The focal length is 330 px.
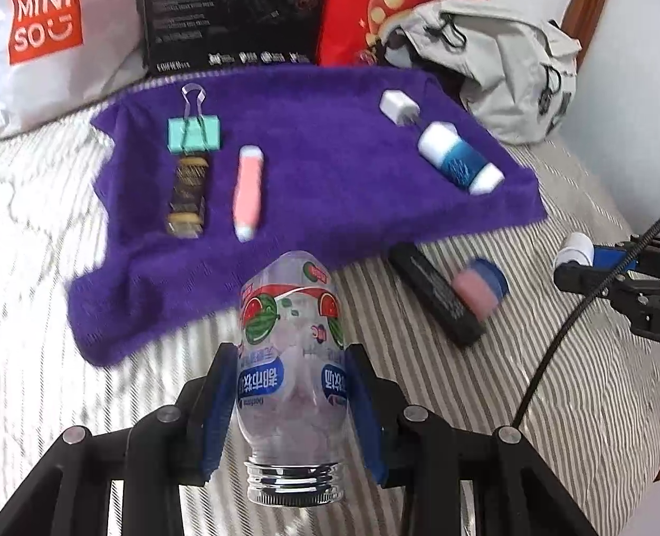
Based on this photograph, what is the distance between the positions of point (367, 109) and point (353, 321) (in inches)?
9.44

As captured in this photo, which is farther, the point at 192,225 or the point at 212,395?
the point at 192,225

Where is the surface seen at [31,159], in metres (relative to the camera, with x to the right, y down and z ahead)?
(-0.299, -0.114, 0.209)

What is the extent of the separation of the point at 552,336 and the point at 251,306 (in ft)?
0.751

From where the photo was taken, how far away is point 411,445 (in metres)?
0.071

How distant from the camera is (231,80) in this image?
0.855ft

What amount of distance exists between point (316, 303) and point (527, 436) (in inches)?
6.84

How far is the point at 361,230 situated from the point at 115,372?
0.158 metres

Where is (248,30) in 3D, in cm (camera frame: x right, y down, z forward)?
(-8.6, -28.1, 29.7)

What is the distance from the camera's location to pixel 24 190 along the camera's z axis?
0.619 feet

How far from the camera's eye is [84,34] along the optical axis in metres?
0.180

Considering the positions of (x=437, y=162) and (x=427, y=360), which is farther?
(x=437, y=162)

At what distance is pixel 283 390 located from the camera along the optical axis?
0.297 ft

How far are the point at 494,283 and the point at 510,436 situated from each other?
148mm

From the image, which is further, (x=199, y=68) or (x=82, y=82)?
(x=199, y=68)

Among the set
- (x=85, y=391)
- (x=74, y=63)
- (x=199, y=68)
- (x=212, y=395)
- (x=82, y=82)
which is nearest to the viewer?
(x=212, y=395)

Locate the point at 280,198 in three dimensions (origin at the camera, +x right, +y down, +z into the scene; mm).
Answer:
(-34, -49, 220)

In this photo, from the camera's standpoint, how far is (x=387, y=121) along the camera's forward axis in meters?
0.308

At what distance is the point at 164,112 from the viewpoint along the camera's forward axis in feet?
0.785

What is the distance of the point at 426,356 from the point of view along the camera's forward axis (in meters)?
0.181

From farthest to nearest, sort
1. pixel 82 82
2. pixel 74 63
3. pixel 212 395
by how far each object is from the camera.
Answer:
pixel 82 82 > pixel 74 63 > pixel 212 395

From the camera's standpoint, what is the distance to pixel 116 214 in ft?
0.493

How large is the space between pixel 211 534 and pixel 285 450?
84 millimetres
